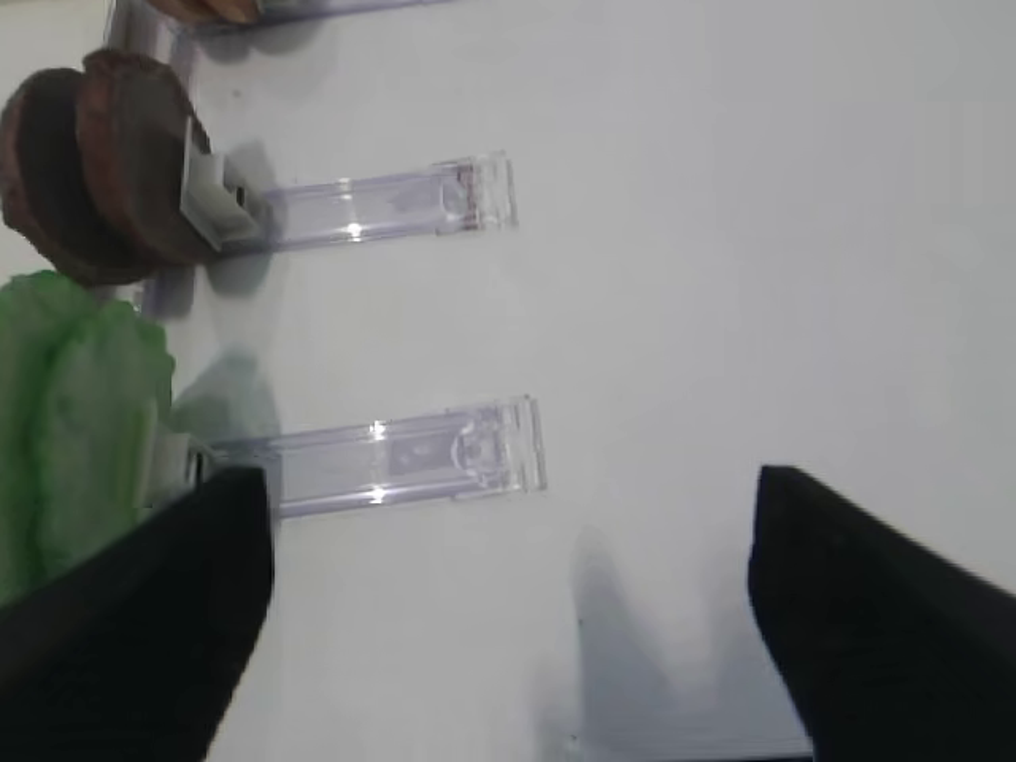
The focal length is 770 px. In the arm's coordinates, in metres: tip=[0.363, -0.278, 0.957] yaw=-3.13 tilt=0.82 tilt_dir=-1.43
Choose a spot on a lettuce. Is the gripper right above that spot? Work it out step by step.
Lettuce: pixel (70, 431)
Where the gripper would land: (572, 628)
Gap right in the image ≈ -0.141 m
Gap up in the image ≈ 0.048 m
Image right, in the arm's axes = (cos(yaw), sin(yaw)) = (cos(-3.13), sin(-3.13)) = (-1.000, -0.012)
Image up, in the arm's axes = (-sin(yaw), cos(yaw)) = (0.012, -1.000)
Move = gap right * image right + gap up * image up = -0.141 * (-1.000, -0.012) + 0.048 * (0.012, -1.000) = (0.142, -0.046) m
Goal = tip + move = (0.363, -0.278) + (0.142, -0.046) = (0.505, -0.324) m
Length of the move = sqrt(0.142^2 + (-0.046)^2) = 0.149 m
Lined up (within 0.02 m)? 0.149 >= 0.02, so no
